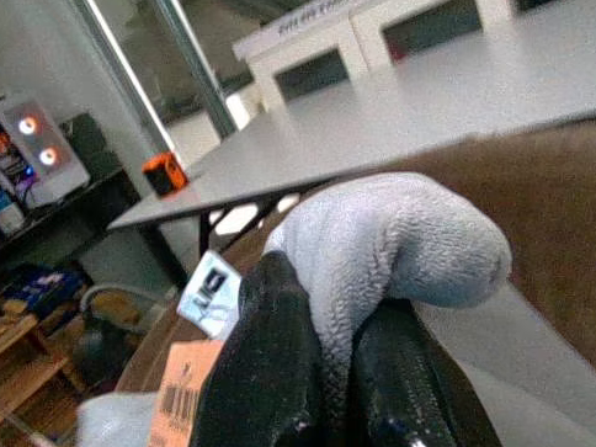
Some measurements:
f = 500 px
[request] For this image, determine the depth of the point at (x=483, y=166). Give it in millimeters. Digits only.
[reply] 505
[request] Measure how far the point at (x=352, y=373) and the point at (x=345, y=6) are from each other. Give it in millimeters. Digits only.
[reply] 1273
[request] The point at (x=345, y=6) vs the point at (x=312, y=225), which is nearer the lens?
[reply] point at (x=312, y=225)
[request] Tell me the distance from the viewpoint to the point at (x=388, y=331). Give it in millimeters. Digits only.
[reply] 71
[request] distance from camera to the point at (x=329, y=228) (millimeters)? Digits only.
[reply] 80
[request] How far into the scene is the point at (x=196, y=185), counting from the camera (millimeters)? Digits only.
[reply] 1037
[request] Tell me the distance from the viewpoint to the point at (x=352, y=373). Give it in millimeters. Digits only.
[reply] 70
